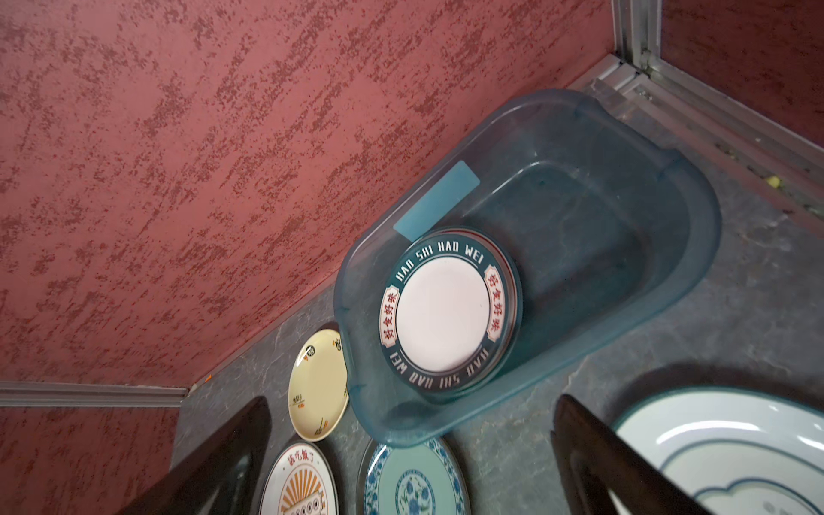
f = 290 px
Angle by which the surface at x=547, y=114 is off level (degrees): 80
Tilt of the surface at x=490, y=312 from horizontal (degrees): 19
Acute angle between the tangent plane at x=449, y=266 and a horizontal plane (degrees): 7
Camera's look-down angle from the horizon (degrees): 48
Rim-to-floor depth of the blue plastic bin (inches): 3
